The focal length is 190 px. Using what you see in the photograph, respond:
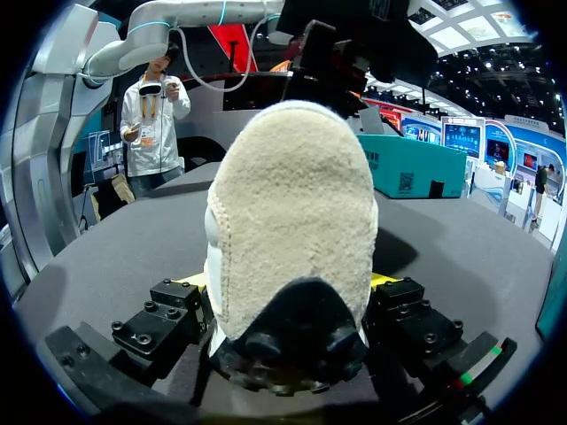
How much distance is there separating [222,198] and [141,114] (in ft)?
4.007

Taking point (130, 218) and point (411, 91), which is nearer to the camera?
point (130, 218)

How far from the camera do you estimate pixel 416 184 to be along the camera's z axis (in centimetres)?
36.6

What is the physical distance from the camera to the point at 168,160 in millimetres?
1037

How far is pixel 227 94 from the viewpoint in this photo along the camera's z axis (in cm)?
227.0

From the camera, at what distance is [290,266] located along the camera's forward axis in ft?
0.189

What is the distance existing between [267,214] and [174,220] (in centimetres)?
27.5

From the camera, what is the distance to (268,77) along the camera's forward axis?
2205 millimetres

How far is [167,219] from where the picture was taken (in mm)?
269

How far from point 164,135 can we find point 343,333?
1.325 meters

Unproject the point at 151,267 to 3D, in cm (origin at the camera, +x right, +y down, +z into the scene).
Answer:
(-14.6, 6.9, 15.4)

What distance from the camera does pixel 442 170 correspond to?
0.358 meters

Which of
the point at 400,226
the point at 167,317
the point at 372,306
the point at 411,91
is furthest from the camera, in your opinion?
the point at 411,91

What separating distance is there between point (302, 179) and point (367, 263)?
0.039 m

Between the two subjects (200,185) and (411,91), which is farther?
(411,91)

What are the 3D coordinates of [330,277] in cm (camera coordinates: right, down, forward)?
(1.4, 2.5, 5.8)

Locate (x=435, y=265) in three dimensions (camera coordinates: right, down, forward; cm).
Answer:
(16.7, 6.9, 15.5)

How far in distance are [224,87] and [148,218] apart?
8.859 ft

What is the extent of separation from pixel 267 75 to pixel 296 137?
9.151ft

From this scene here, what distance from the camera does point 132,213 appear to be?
0.282 m

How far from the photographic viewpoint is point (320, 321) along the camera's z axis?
0.172 ft

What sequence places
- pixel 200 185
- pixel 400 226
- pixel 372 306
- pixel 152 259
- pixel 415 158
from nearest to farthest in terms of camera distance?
pixel 372 306, pixel 152 259, pixel 400 226, pixel 415 158, pixel 200 185

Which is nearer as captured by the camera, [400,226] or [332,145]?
[332,145]
